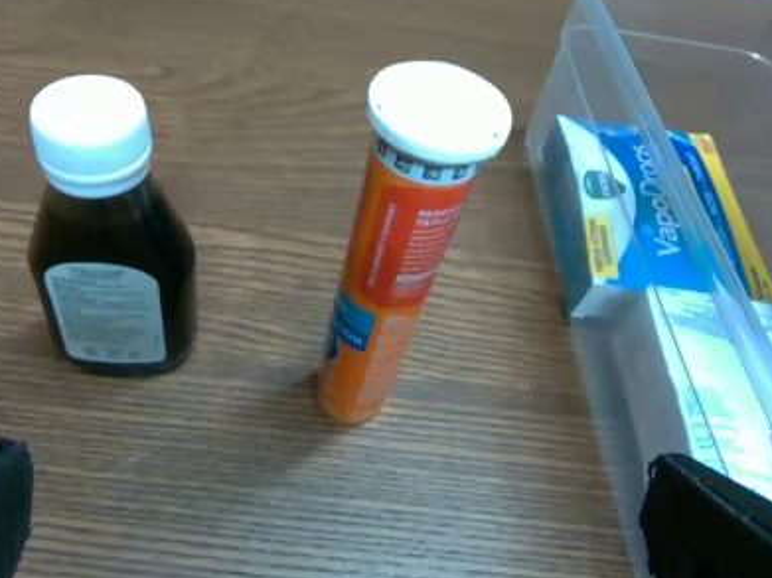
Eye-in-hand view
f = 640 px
Looking at the container at [441, 117] and the brown bottle at [111, 245], the camera sits closer to the container.
The width across the white cap at [89, 117] works out to 1.1 inches.
Measured across, the brown bottle at [111, 245] comes to 1.7 inches.
